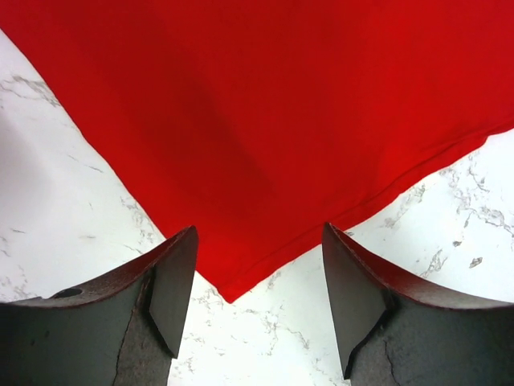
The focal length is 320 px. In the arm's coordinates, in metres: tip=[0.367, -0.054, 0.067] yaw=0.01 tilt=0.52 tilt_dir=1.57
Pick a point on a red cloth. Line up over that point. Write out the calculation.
Red cloth: pixel (255, 122)
Where the gripper would land: (258, 191)
Offset right in the image ≈ -0.002 m
Offset up in the image ≈ 0.044 m
Image right, in the arm's axes = (cos(yaw), sin(yaw)) = (cos(0.01), sin(0.01)) = (1.000, 0.010)
Image up, in the arm's axes = (-sin(yaw), cos(yaw)) = (-0.010, 1.000)
Move = offset right · image right + offset up · image up = -0.002 · (1.000, 0.010) + 0.044 · (-0.010, 1.000) = (-0.002, 0.044) m
New position = tip + move = (0.367, -0.054) + (-0.002, 0.044) = (0.365, -0.010) m
Distance to move = √((-0.002)² + 0.044²) = 0.044 m
Lined up before the move (within 0.02 m)? 0.044 ≥ 0.02, so no
